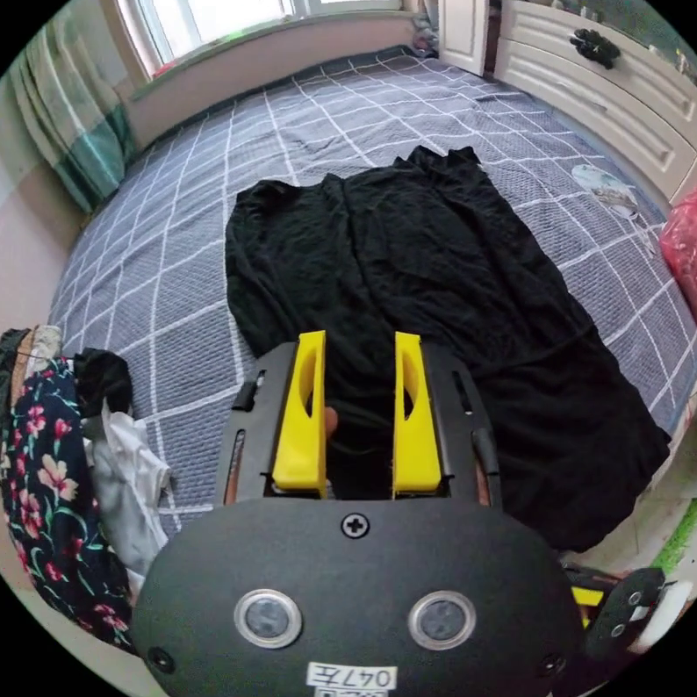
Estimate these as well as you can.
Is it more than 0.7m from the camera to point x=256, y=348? no
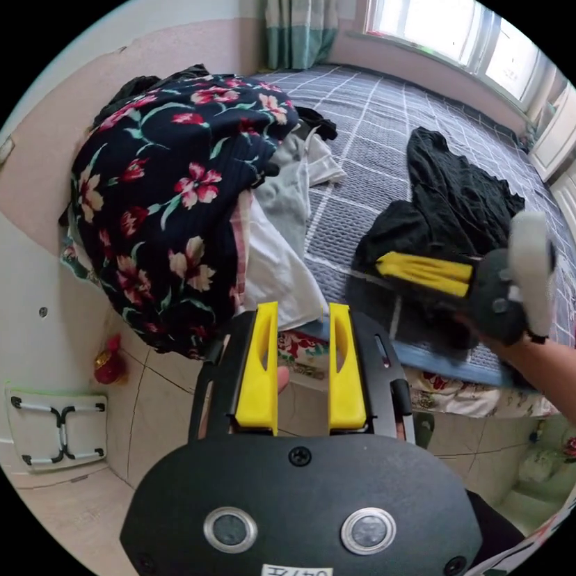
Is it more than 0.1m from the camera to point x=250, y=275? yes
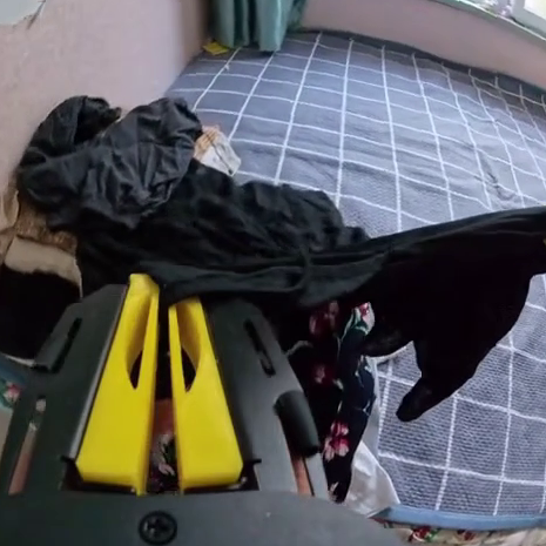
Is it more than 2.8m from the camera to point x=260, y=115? no
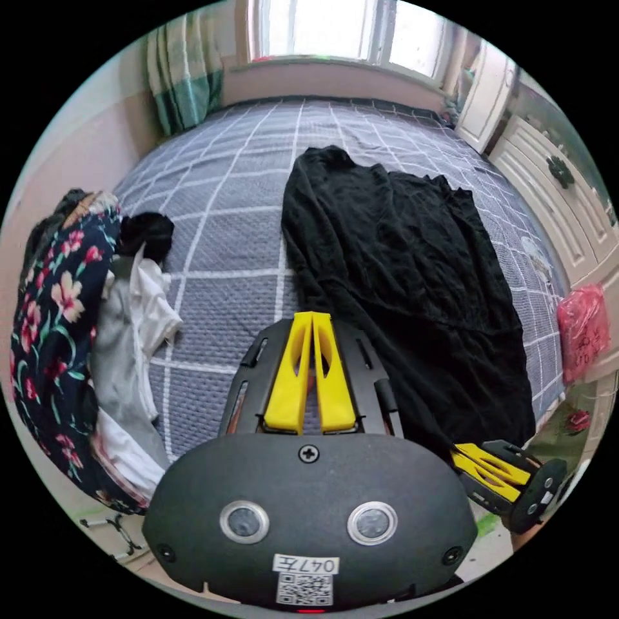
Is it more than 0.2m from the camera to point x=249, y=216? yes
